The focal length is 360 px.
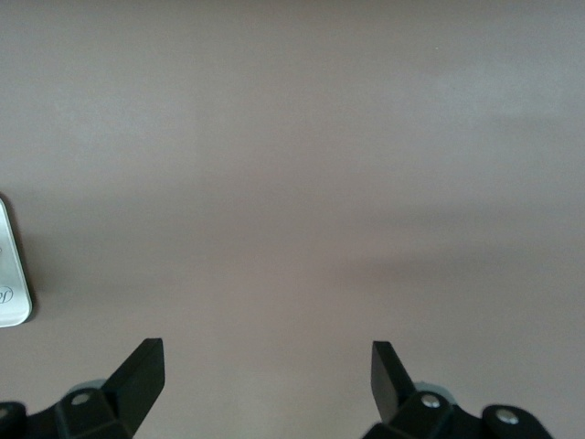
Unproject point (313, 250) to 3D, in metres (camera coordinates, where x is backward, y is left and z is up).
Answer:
(-0.561, -0.030, -0.046)

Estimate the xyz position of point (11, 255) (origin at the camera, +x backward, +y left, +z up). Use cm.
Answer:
(-53.8, 43.5, -5.3)

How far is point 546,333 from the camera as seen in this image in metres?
0.605

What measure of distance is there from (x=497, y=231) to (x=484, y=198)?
6.0 cm

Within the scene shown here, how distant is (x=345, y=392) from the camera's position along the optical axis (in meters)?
0.613

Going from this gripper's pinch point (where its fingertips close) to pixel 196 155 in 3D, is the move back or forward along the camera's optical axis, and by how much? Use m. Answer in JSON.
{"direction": "forward", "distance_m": 0.362}

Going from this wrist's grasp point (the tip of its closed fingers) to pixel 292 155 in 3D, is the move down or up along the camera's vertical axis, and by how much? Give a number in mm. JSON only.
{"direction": "up", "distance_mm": 158}

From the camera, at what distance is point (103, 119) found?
0.511 metres

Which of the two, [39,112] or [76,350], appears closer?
[39,112]

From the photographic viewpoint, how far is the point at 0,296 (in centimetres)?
54.8

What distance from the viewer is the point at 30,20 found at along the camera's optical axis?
0.483 m

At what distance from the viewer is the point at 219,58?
501 mm

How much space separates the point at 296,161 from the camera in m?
0.533

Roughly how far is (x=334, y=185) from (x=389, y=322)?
0.819ft

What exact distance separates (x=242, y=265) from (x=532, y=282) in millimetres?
481

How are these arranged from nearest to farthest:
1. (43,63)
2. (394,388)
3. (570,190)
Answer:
(394,388)
(43,63)
(570,190)

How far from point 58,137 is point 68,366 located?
373 millimetres

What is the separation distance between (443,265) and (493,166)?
17.2 centimetres

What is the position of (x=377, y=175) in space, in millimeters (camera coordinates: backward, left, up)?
(-541, -126, 70)

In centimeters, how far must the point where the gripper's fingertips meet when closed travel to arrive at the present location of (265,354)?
46.2

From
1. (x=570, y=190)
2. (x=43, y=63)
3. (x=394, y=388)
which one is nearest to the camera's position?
(x=394, y=388)

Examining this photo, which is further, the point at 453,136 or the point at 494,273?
the point at 494,273

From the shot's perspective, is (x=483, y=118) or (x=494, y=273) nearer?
(x=483, y=118)

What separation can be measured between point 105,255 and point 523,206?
66.5 centimetres

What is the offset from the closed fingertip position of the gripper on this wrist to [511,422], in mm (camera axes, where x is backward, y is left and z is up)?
(71, -68, 6)

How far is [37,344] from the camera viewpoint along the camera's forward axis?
0.574m

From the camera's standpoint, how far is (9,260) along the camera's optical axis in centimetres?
53.9
